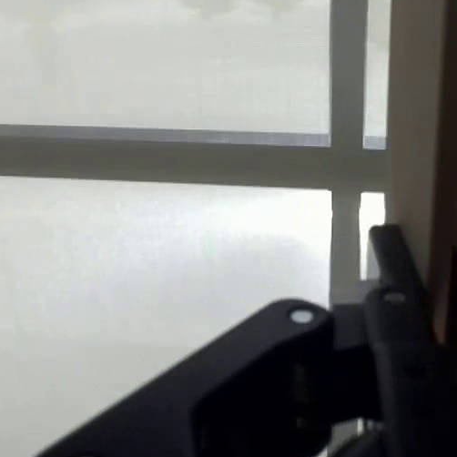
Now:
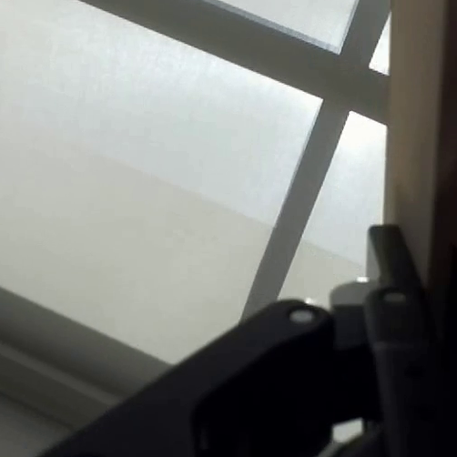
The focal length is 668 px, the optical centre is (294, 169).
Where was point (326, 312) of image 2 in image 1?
on the gripper
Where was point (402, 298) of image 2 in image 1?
on the gripper
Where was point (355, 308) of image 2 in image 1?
on the gripper
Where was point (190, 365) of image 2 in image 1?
on the gripper
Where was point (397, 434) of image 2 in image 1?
on the gripper
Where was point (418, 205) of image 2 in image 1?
on the gripper
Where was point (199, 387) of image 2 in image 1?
on the gripper
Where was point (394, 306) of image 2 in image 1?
on the gripper
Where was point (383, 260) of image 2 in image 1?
on the gripper
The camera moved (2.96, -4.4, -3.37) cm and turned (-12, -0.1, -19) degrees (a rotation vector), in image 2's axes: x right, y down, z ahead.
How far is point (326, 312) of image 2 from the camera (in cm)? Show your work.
Same point in image 1: it moves with the camera, so can't triangulate
Depth by eye ≈ 11.8 cm
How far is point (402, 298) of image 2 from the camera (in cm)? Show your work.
Same point in image 1: it moves with the camera, so can't triangulate
Depth by eye ≈ 12.5 cm
